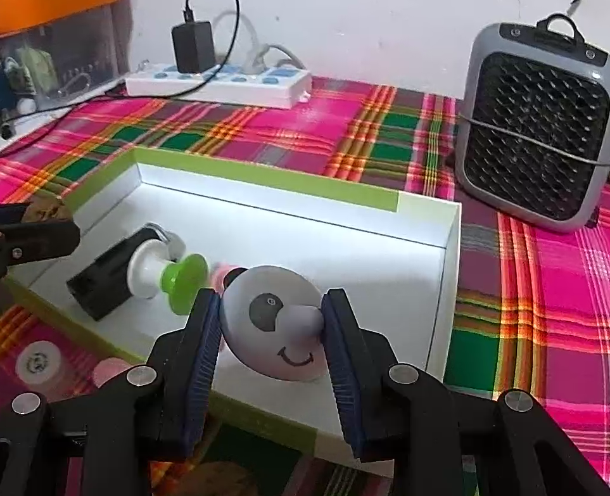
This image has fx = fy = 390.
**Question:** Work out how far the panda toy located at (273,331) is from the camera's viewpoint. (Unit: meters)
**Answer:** 0.110

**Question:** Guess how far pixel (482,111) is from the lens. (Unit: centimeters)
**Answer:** 23.4

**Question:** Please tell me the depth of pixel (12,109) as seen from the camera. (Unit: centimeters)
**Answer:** 46.8

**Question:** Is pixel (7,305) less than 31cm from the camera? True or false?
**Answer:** true

